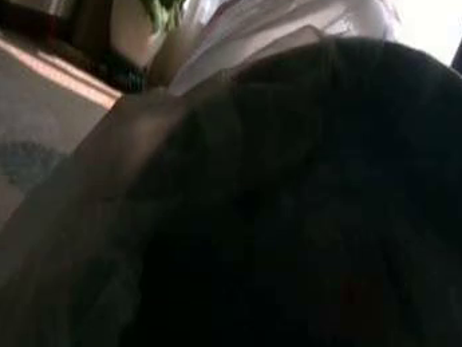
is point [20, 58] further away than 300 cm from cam No.
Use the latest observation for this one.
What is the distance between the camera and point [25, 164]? 127 cm.
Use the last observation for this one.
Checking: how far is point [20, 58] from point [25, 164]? 96 cm.
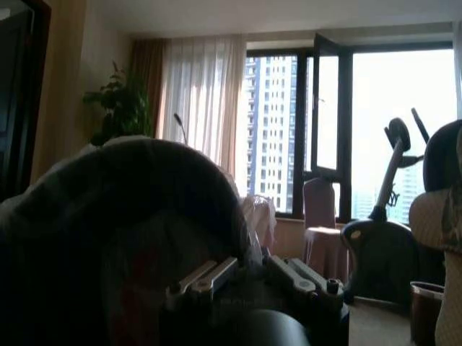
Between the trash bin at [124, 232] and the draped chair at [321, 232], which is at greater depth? The draped chair.
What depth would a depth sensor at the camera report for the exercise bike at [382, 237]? 208 cm.
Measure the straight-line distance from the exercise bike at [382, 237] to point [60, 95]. 353 cm.
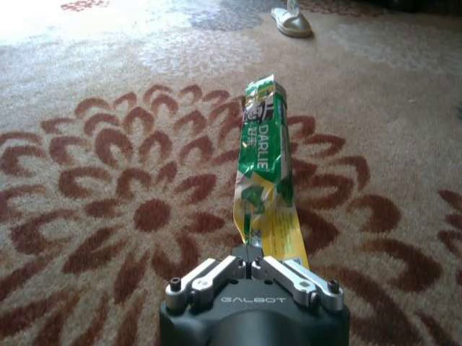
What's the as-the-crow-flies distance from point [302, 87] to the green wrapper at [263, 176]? 28 cm.
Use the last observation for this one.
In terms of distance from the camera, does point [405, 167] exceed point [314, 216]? Yes.
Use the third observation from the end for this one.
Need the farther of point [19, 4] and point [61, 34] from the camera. Point [61, 34].
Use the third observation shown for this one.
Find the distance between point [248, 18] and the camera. 89 cm.
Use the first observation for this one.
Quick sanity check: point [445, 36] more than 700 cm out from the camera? No.
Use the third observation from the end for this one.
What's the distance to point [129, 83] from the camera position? 253 cm.
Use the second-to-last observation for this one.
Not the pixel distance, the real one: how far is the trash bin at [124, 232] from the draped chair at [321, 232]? 255 cm.
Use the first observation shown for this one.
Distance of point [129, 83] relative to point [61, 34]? 67 cm.
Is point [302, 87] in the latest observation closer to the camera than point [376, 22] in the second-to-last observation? Yes.
